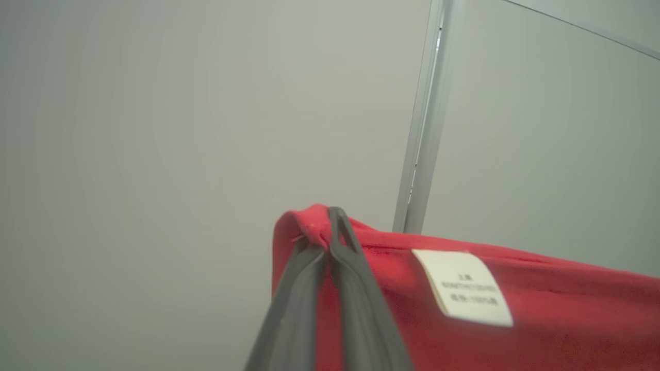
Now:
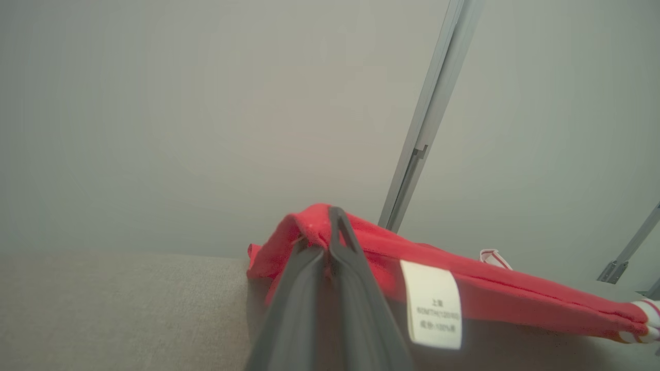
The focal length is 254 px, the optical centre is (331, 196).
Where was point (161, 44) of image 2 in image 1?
[127, 248]
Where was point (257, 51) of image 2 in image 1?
[216, 242]
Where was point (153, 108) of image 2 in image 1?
[120, 300]
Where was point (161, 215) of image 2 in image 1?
out of view
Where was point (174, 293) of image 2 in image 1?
out of view
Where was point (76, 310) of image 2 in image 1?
out of view
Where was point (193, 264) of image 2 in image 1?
out of view
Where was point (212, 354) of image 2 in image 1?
out of view
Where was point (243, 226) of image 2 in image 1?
out of view
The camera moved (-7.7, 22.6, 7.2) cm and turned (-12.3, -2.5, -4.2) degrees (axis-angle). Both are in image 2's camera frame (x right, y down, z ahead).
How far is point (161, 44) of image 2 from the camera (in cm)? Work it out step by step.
Same point in image 1: (127, 248)
Lens distortion: too large to triangulate
Estimated depth ≈ 41.5 cm
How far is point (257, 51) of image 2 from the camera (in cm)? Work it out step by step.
Same point in image 1: (216, 242)
Lens distortion: small
With the camera's turn undone = (216, 242) rotated by (12.3, 2.5, 4.2) degrees = (229, 179)
Shift in y = 179 - 51 = 128 px
Pixels from centre = 179 - 196 = -17 px
Depth = (focal length × move down - pixels from centre × move ahead) / shift = (254 × 22.6 - (-17) × 7.2) / 128 = (5740.4 - (-122.4)) / 128 = 5862.8 / 128 = 45.8 cm
